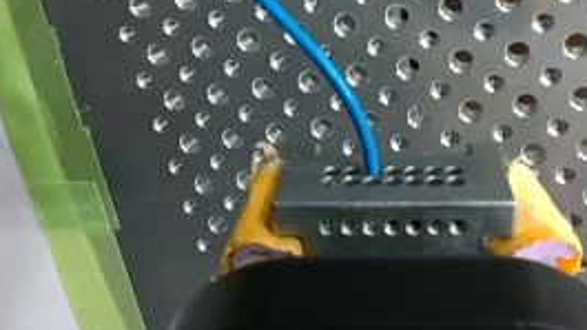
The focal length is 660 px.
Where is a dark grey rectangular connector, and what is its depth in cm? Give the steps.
Pixel: (426, 211)
Opposite edges: (273, 210), (512, 200)
Span in pixels = sqrt((512 - 273)^2 + (210 - 200)^2) = 239 px
True span: about 4.0 cm
Depth = focal length * true span / span in pixels = 660 * 4.0 / 239 = 11.0 cm
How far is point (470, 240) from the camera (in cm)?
11.0
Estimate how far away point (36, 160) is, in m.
0.30
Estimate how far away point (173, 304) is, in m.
0.32
